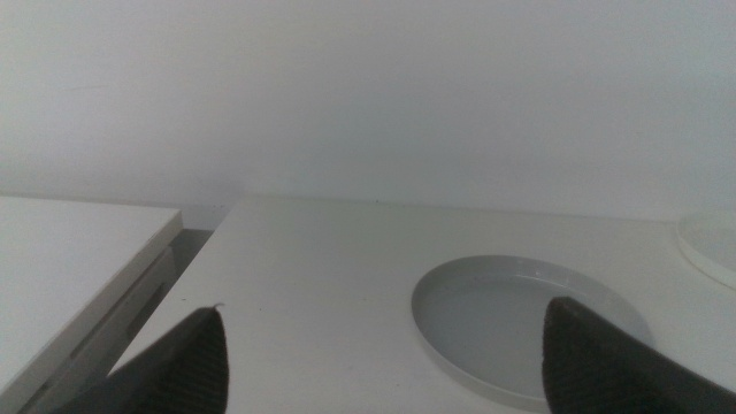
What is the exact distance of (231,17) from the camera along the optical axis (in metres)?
0.567

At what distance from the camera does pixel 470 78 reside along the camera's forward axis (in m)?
0.580

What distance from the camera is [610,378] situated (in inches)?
3.55

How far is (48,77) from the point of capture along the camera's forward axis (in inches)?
24.02

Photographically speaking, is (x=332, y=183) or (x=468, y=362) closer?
(x=468, y=362)

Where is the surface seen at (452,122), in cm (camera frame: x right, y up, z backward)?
(9.9, 9.9, -60.5)

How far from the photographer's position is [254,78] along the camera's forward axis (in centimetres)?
59.6

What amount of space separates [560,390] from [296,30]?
52.8 cm

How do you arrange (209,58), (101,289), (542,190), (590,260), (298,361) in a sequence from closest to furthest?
(298,361) < (101,289) < (590,260) < (209,58) < (542,190)

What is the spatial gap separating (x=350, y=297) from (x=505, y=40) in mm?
321

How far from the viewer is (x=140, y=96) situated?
0.614m

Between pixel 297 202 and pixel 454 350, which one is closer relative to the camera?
pixel 454 350

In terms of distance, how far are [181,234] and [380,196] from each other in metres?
0.259

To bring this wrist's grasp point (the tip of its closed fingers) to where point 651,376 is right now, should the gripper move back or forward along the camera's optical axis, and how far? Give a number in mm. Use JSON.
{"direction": "back", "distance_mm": 37}

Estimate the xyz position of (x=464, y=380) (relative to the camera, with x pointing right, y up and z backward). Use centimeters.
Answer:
(6.8, -12.1, -36.7)

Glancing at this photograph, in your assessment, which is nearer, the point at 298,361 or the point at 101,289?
the point at 298,361

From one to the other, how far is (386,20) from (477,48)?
103 mm

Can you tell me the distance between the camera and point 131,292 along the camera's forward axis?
0.508 metres

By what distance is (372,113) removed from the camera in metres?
0.606

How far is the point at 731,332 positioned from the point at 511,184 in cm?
27.2

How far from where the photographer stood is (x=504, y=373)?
0.385m

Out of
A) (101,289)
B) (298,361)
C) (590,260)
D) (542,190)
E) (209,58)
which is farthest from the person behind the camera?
(542,190)

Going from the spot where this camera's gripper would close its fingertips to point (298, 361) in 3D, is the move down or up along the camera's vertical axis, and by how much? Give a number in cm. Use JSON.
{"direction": "down", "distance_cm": 8.4}

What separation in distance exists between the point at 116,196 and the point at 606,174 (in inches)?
24.02

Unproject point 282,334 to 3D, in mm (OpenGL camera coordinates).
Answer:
(-68, -102, -418)

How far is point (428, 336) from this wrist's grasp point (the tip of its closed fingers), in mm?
314

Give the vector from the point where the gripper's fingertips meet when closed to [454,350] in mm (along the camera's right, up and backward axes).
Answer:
(65, -80, -288)
